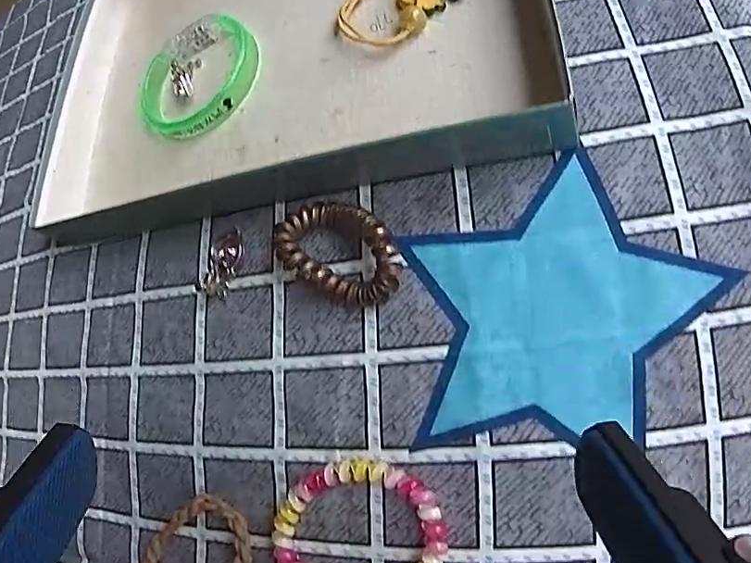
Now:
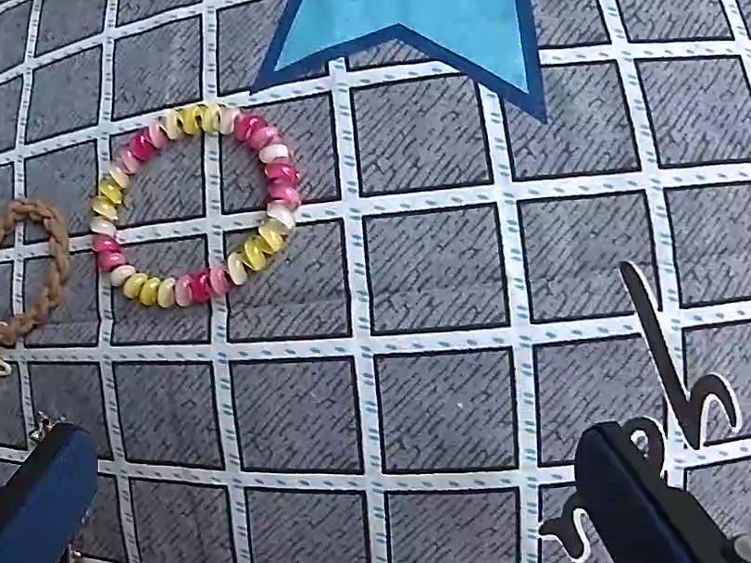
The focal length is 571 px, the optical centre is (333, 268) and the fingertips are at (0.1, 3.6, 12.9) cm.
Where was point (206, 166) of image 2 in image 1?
[372, 507]
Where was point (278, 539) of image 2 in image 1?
out of view
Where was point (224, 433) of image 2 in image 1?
out of view
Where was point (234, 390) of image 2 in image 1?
out of view
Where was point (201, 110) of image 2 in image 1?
[369, 465]
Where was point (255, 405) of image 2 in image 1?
out of view
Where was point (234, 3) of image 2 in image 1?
[394, 361]
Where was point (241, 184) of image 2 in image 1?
[400, 526]
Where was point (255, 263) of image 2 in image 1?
out of view
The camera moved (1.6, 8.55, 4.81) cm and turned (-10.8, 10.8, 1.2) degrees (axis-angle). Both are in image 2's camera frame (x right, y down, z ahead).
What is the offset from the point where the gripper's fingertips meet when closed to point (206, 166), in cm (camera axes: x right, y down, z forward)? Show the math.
In image 1: (372, 507)
Lens distortion: too large to triangulate
Depth by eye ≈ 17.6 cm
Right of the camera = (x − centre x) × depth / focal length = (206 − 333) × 17.6 / 571 = -3.9 cm
Down from the camera = (y − centre y) × depth / focal length = (166 − 268) × 17.6 / 571 = -3.1 cm
Offset = (right, down, depth) − fingertips = (-3.9, -3.1, 17.6) − (0.1, 3.6, 12.9) = (-4.0, -6.7, 4.7) cm
Between the fingers? no
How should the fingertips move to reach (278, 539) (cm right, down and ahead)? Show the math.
In image 1: out of view, so can't triangulate
Depth by eye ≈ 16.0 cm
Right of the camera ≈ -1.7 cm
Down from the camera ≈ 8.3 cm
Offset = (right, down, depth) − fingertips = (-1.7, 8.3, 16.0) − (0.1, 3.6, 12.9) = (-1.8, 4.7, 3.1) cm
Between the fingers? no
